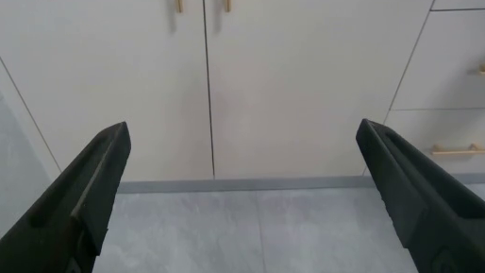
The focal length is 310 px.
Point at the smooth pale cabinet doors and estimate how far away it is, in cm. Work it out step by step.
Pixel: (300, 66)
Opposite edges: (209, 75), (401, 75)
Size in pixels = 401 - 209 = 192 px
True size ≈ 40.3 cm
Depth = focal length * true size / size in pixels = 310 * 40.3 / 192 = 65.1 cm
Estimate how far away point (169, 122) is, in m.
0.69
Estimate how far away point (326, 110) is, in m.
0.69
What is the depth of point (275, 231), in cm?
86.3
